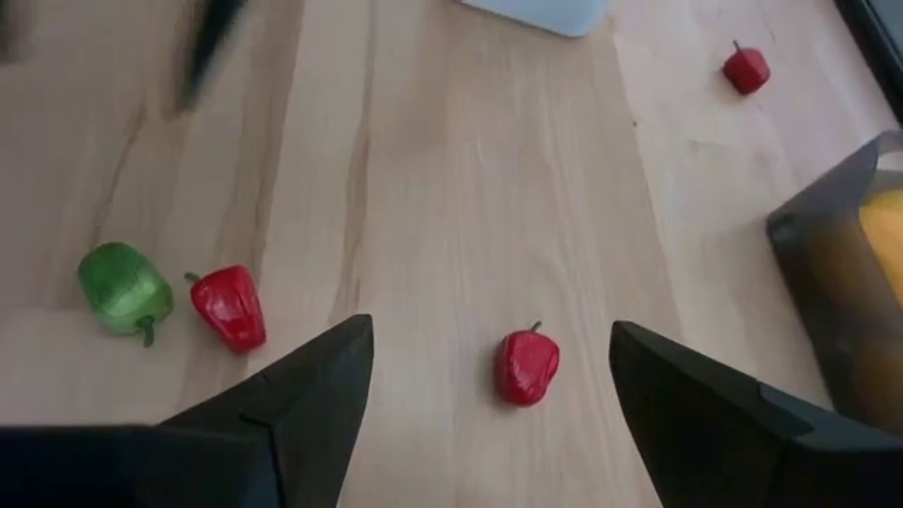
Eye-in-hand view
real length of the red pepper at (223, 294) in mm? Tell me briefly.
Roughly 36 mm at its longest.
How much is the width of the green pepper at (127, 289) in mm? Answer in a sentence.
I'd estimate 38 mm.
